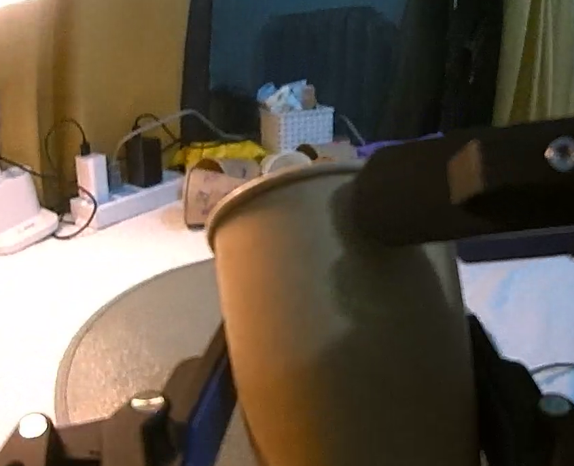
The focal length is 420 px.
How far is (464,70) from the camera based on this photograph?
1.068 metres

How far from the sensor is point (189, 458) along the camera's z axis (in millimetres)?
68

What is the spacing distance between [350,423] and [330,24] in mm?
949

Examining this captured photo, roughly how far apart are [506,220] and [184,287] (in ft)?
1.072

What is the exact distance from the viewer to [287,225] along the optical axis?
0.083 m

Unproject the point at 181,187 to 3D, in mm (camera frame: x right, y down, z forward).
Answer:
(-157, -66, 597)

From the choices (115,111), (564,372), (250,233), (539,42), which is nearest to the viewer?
(250,233)

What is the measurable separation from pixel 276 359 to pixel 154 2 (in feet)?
1.877

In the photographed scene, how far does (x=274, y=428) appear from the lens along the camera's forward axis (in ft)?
0.253

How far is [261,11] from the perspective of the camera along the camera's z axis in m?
0.711

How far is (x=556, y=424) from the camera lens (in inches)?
2.41

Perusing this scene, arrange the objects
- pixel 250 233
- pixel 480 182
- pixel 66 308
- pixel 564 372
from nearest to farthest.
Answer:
pixel 480 182, pixel 250 233, pixel 564 372, pixel 66 308

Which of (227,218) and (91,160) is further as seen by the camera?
(91,160)

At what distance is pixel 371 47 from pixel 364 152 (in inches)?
19.95

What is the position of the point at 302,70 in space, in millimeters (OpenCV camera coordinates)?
(27, -346, 840)

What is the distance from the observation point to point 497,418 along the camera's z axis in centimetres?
7.1

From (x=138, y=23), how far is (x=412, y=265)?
0.563 m

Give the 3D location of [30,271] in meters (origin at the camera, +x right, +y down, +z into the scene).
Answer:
(-0.274, 0.042, 0.379)

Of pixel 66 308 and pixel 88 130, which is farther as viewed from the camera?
pixel 88 130

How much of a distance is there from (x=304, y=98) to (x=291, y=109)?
0.031 meters

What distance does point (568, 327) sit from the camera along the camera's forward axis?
0.924ft

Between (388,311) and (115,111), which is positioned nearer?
(388,311)

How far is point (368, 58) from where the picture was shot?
1019mm
